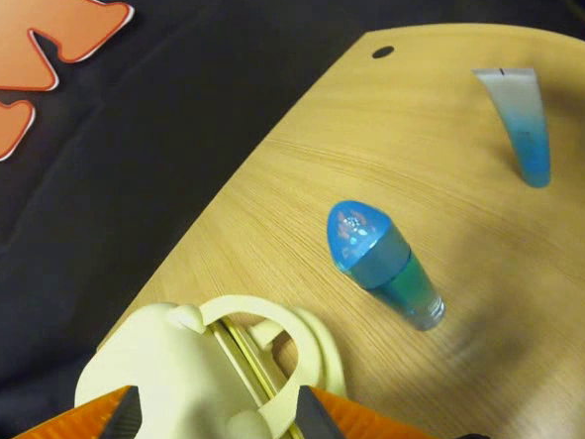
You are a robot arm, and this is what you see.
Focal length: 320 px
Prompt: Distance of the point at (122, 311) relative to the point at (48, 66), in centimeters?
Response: 62.6 cm

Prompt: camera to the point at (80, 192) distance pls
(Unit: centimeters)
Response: 49.5 cm

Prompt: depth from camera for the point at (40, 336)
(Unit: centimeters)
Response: 51.9 cm

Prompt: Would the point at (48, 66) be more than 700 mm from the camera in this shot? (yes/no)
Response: no

